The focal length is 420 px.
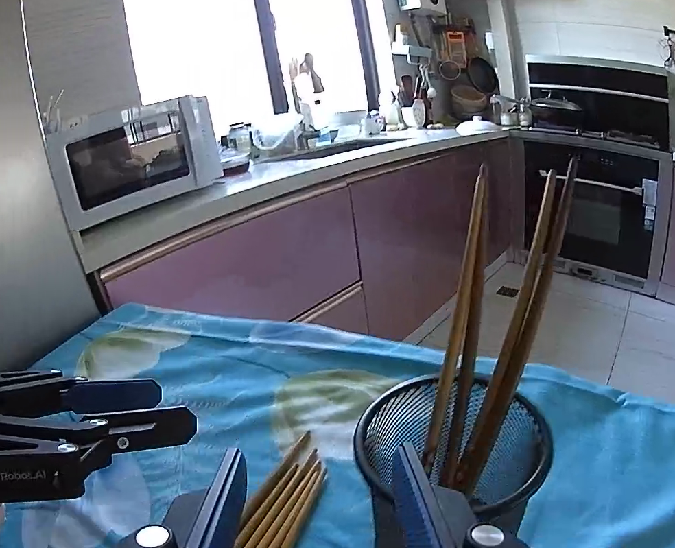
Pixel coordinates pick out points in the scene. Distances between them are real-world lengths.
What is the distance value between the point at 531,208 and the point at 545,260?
7.420 ft

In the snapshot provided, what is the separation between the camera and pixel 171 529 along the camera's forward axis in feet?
0.244

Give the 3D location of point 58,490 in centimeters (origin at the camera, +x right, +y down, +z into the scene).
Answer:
(-9.8, 7.1, 10.9)

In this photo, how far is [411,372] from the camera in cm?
36.3

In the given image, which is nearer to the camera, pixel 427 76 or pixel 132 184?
pixel 132 184

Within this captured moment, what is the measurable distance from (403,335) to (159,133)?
1.110 meters

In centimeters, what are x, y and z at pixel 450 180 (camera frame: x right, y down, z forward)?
(46.4, -39.8, 168.5)

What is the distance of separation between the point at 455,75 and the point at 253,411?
8.948 feet

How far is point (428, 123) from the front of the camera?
7.752 ft

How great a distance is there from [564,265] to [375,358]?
219.5 cm

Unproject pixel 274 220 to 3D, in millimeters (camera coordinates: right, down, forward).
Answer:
(-151, -131, 1008)

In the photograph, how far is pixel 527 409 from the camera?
18.1 cm

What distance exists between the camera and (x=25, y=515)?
237 mm

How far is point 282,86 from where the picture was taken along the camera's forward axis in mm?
1820

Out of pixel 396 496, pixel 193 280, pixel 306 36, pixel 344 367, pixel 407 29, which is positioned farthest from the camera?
pixel 407 29

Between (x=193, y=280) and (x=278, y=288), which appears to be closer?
(x=193, y=280)

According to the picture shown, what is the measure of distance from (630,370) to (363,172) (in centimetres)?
127.0

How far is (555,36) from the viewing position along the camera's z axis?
83.55 inches

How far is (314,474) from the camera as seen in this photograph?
0.271 meters

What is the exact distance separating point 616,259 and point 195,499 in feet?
7.961

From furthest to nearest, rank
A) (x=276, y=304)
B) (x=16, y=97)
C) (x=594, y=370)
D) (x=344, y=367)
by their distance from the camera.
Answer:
(x=594, y=370) > (x=276, y=304) > (x=16, y=97) > (x=344, y=367)

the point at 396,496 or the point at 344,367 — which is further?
the point at 344,367

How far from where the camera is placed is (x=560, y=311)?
5.982ft
